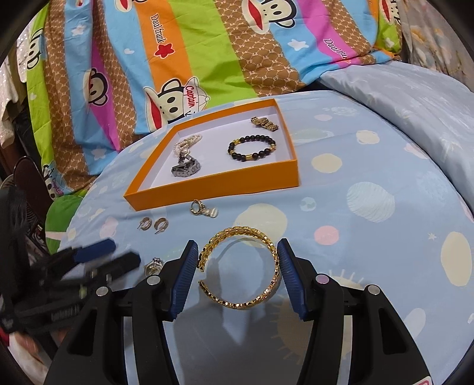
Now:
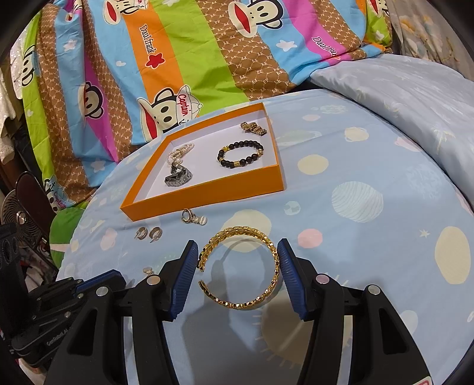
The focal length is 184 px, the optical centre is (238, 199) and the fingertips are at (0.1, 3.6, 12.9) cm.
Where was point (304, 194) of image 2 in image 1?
[319, 191]
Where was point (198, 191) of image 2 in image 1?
[208, 182]
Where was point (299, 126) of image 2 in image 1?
[311, 125]
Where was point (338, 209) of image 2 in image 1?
[353, 208]
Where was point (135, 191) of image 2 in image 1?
[140, 180]
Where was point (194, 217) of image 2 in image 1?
[205, 209]
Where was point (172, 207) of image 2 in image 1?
[180, 198]
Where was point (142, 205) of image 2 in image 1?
[146, 194]
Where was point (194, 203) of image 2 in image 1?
[204, 195]
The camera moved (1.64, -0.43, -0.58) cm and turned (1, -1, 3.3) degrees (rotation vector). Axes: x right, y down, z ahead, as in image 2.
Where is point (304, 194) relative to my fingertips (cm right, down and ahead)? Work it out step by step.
Match in image 1: (319, 191)
Lens distortion: too large to triangulate
Depth ≈ 16.4 cm
Right of the camera ≈ 6.2 cm
Down from the camera ≈ -0.5 cm
Offset = (right, down, depth) - fingertips = (6.2, -0.5, 16.4) - (0.1, 3.6, 12.9) = (6.1, -4.1, 3.5) cm
Would the fingertips close on that exact spot? no
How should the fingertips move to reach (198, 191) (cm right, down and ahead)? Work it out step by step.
Match in image 1: (208, 182)
Lens distortion: too large to triangulate
Depth ≈ 18.3 cm
Right of the camera = (x - centre x) · depth / focal length = (198 - 238) · 18.3 / 184 = -4.0 cm
Down from the camera = (y - centre y) · depth / focal length = (191 - 199) · 18.3 / 184 = -0.8 cm
Offset = (right, down, depth) - fingertips = (-4.0, -0.8, 18.3) - (0.1, 3.6, 12.9) = (-4.1, -4.4, 5.4) cm
Would the fingertips close on that exact spot? no
